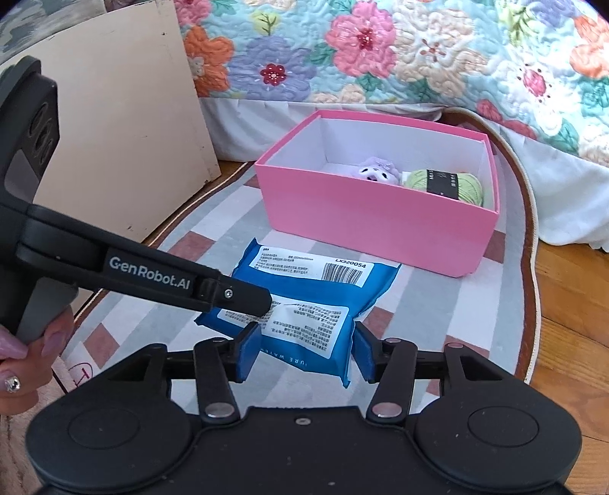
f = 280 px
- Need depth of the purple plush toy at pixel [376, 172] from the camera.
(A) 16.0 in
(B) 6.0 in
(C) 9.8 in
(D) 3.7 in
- (A)
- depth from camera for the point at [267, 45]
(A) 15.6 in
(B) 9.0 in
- (A)
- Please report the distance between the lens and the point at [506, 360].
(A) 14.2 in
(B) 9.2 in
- (B)
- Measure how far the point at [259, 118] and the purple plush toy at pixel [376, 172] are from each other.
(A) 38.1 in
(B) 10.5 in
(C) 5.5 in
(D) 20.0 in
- (B)
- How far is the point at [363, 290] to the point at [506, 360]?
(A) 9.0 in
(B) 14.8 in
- (A)
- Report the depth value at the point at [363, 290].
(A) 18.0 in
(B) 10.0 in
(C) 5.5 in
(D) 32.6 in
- (C)
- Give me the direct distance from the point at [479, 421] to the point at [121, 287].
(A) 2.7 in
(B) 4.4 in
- (B)
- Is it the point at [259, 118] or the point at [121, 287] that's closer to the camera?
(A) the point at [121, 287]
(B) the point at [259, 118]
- (A)
